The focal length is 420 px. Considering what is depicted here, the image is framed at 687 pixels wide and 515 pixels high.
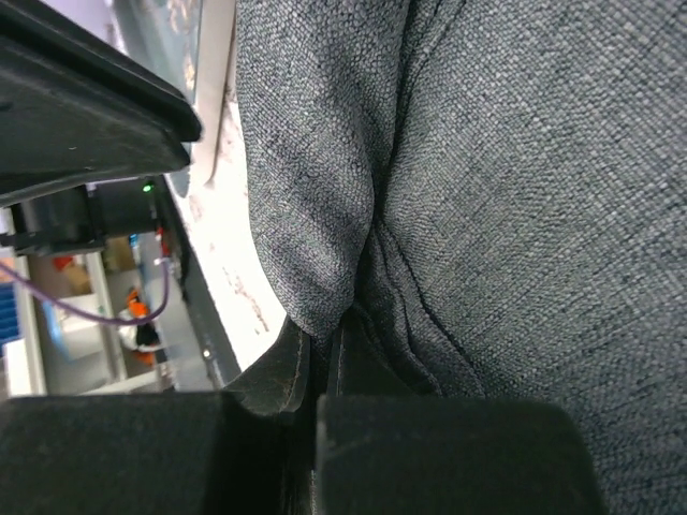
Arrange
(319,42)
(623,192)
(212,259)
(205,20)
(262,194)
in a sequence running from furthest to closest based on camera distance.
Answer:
(212,259) > (205,20) > (262,194) > (319,42) > (623,192)

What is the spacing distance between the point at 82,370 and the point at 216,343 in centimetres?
202.5

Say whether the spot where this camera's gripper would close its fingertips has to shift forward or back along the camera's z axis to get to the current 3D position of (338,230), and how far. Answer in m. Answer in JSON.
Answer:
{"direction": "back", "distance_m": 0.038}

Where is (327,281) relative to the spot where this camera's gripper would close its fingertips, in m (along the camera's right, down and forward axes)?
(0.001, -0.014, -0.034)

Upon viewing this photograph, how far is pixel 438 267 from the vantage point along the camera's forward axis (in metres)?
0.111

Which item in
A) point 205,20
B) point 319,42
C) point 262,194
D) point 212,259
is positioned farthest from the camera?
point 212,259

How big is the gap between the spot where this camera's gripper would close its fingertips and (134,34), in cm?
34.4

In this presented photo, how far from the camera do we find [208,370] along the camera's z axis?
0.460m

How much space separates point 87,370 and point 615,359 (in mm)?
2385

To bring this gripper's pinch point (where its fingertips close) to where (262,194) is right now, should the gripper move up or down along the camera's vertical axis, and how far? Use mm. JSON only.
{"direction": "up", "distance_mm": 37}

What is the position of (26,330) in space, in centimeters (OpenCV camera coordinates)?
(-147.1, 32.7, 191.2)

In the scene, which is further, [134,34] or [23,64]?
[134,34]

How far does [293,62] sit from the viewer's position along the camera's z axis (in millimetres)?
94

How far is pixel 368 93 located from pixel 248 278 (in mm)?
185

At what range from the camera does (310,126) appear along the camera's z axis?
0.326 ft

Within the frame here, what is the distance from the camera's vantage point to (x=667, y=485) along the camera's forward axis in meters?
0.075

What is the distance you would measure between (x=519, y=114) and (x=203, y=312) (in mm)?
386

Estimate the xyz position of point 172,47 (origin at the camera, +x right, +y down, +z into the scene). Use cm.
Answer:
(-11.4, -13.9, 27.3)

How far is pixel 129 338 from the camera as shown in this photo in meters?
1.992

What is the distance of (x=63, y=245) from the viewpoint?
1.350 feet

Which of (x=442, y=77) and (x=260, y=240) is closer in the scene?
(x=442, y=77)

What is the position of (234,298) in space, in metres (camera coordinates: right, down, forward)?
(-0.081, 0.028, 0.304)

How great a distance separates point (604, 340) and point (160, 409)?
78 millimetres

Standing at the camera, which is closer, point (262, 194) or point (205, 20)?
point (262, 194)

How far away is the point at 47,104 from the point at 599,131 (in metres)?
0.105

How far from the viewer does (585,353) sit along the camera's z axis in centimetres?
8.2

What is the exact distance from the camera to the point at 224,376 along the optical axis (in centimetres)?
39.4
